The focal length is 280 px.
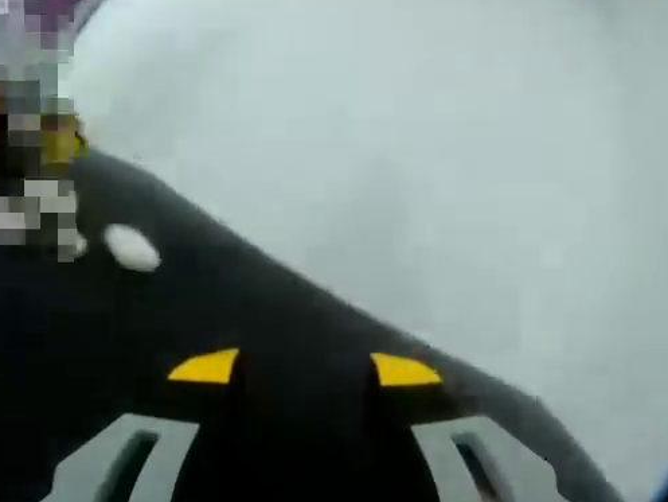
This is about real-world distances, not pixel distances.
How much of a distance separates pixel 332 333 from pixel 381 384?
26.6 centimetres

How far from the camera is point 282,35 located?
0.622 m

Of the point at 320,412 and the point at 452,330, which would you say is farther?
the point at 452,330

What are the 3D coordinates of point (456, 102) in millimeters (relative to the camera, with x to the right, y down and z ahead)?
(279, -316, 525)

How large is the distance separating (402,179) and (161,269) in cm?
46.9

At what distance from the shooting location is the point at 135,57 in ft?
2.484

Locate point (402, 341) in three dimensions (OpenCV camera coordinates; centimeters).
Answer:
(12.0, 15.6, 46.7)

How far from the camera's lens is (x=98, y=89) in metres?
0.812

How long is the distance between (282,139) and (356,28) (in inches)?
14.62

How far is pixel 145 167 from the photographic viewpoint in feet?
2.362

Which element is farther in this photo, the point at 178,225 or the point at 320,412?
the point at 178,225

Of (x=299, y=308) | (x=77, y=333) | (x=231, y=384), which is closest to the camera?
(x=231, y=384)

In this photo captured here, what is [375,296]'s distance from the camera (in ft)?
1.852

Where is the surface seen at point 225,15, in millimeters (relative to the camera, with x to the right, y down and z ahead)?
(-352, -798, 668)

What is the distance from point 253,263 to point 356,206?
0.798 feet

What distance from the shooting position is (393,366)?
97mm

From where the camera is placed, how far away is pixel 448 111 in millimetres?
531

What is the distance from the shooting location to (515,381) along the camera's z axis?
481 millimetres

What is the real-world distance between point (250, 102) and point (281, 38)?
22.5cm

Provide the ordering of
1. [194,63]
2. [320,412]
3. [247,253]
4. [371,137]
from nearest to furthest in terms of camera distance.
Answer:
[320,412]
[247,253]
[371,137]
[194,63]

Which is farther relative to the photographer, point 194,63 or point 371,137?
point 194,63

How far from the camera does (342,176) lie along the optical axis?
1.915 feet

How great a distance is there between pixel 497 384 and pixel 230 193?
2.391ft
